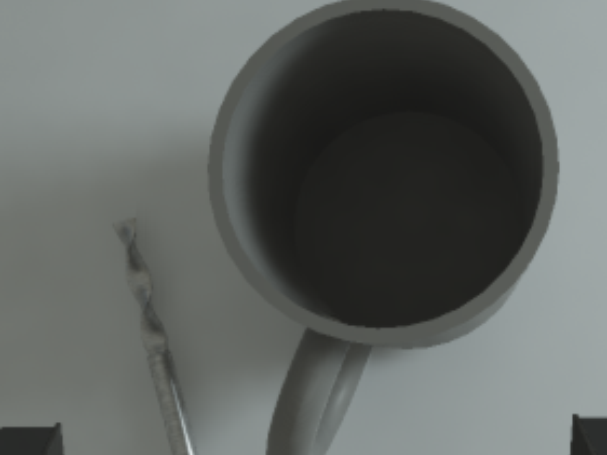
> Length of the straight line joining the mug at pixel (376, 192) and the spot at (156, 231), in mm?
64 millimetres
> Can you estimate how far the spot at (106, 20) is from the spot at (534, 443), in mm?
172 millimetres
> How far away from the viewer does the mug at pixel (376, 192) sit, in mm?
328 millimetres
> Can you tell how far the spot at (156, 231) is from the camera, in mm?
339 millimetres
> Please report the distance between the lens and the spot at (534, 443). Report lengths in mm.
318 millimetres
> How far is the spot at (465, 152) from me, looking through this camera, in mm?
325 millimetres
> Say the depth of the spot at (106, 20). Report lengths in mm.
349 millimetres
